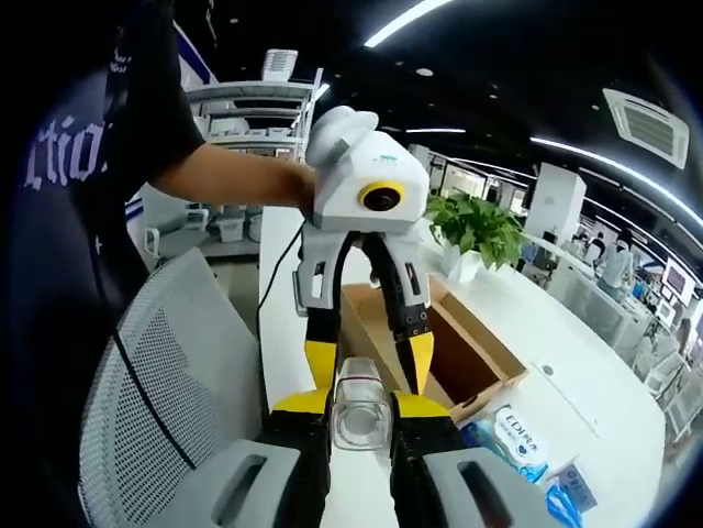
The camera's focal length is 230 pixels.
Determine whether the open cardboard shoe box at (460, 352) is positioned at a distance of less than 710 mm from the camera.
Yes
Tell me how far into the scene the bottle at (361, 413) sits, measured from the camera. Use mm.
Close to 91 mm.
What's the camera's distance to the spot at (312, 238) (mm)?
About 162 mm.
